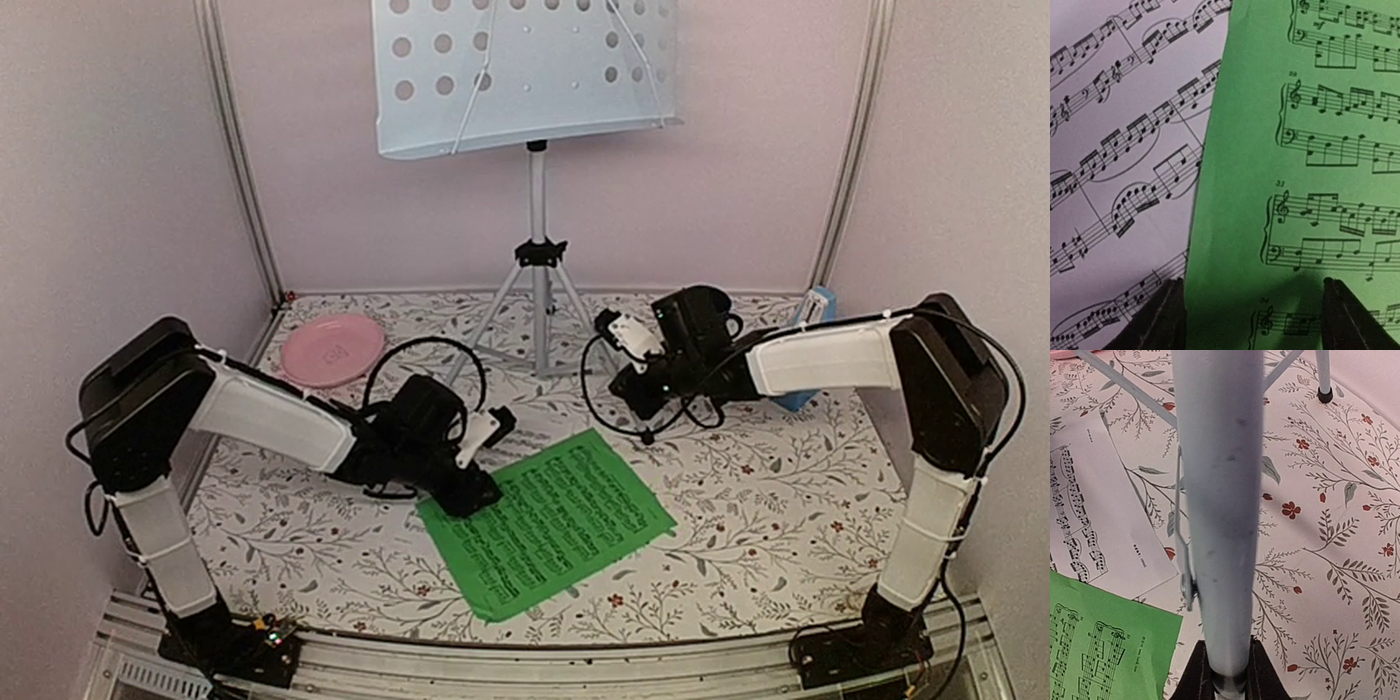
[INFO] lateral and vertical end effector move to the white page at column 1080, row 149: Left: 64 millimeters, up: 37 millimeters.
